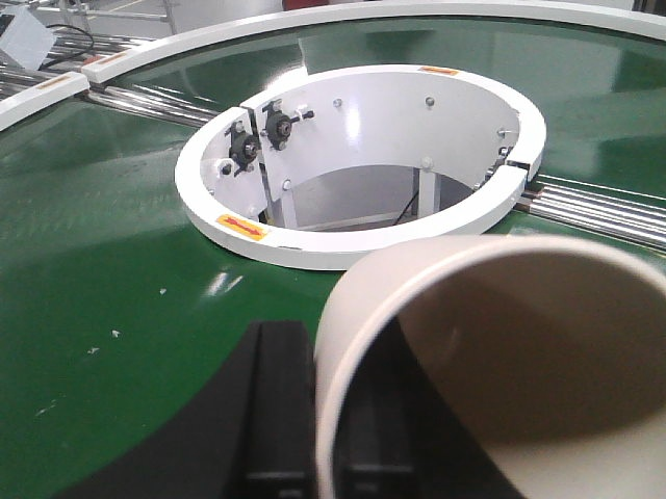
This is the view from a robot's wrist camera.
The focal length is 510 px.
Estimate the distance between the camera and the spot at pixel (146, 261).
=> Roughly 706 millimetres
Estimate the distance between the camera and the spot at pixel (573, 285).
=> Roughly 121 millimetres
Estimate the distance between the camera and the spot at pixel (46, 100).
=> Roughly 1190 millimetres
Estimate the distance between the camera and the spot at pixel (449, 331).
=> Roughly 182 millimetres
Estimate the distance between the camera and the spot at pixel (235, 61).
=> Roughly 1342 millimetres
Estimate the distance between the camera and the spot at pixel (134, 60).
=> Roughly 1345 millimetres
